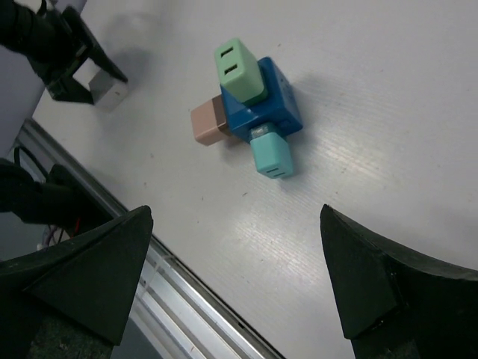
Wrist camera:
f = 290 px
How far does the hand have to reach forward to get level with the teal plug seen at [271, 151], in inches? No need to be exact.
approximately 4 in
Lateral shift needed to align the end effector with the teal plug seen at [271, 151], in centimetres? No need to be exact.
3 cm right
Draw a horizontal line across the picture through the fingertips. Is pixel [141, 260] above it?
no
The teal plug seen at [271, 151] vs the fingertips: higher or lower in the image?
higher
